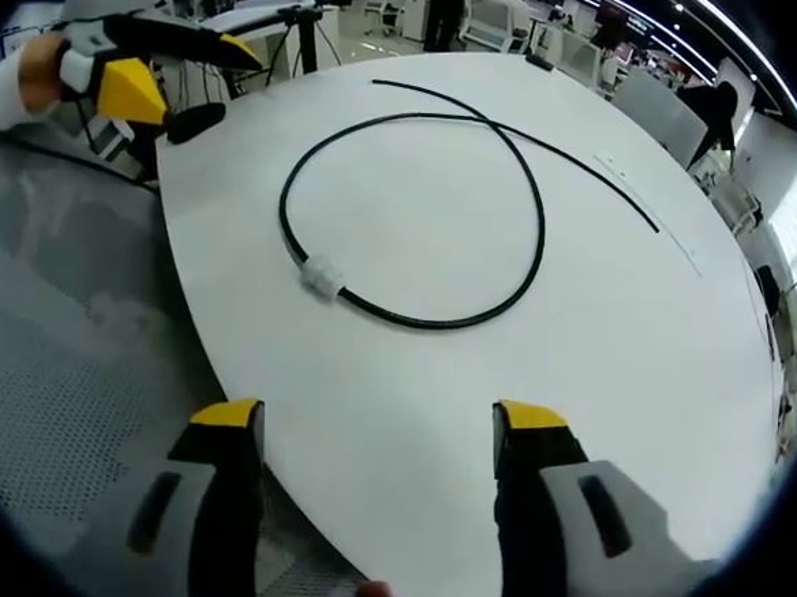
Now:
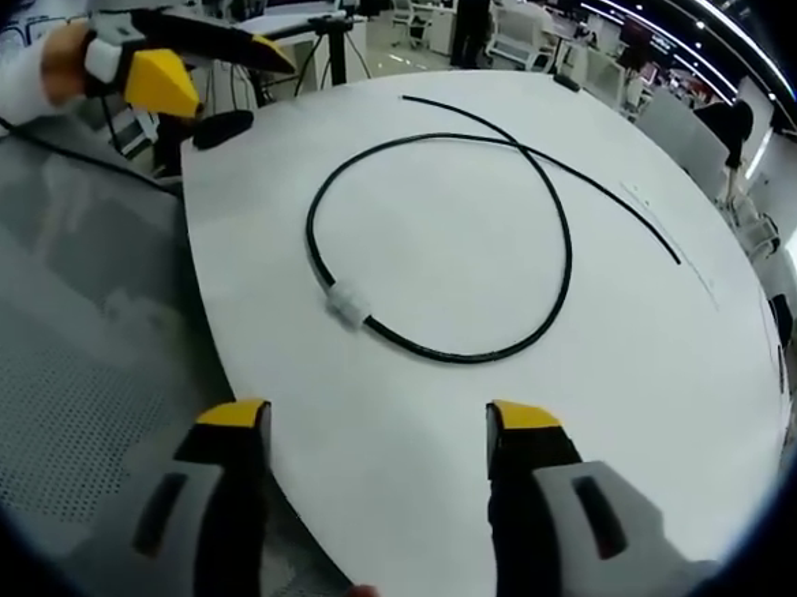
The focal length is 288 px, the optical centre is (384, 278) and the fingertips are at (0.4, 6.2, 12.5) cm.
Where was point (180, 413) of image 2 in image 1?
[171, 409]
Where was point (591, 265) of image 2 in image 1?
[567, 233]
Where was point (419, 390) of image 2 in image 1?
[398, 360]
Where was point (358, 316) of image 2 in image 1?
[332, 289]
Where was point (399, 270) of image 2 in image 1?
[371, 243]
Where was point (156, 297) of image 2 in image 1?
[140, 298]
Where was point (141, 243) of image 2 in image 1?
[121, 240]
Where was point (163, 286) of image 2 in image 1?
[145, 282]
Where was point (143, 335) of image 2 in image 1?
[130, 336]
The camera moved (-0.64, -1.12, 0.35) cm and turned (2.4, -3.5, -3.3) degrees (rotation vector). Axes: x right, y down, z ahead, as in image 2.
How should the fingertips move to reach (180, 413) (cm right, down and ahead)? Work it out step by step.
In image 1: (171, 409)
Lens distortion: too large to triangulate
Depth ≈ 14.6 cm
Right of the camera ≈ -14.1 cm
Down from the camera ≈ 9.4 cm
From the fingertips = (right, down, depth) − fingertips = (-14.1, 9.4, 14.6) − (0.4, 6.2, 12.5) = (-14.5, 3.2, 2.1) cm
If I closed now, would that point be between the fingertips? no
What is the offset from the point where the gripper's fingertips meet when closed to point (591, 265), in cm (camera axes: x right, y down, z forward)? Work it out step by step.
In image 1: (567, 233)
Lens distortion: too large to triangulate
Depth ≈ 24.1 cm
Right of the camera ≈ 21.3 cm
Down from the camera ≈ -1.3 cm
From the fingertips = (right, down, depth) − fingertips = (21.3, -1.3, 24.1) − (0.4, 6.2, 12.5) = (20.9, -7.5, 11.6) cm
If I closed now, would that point be between the fingertips? no
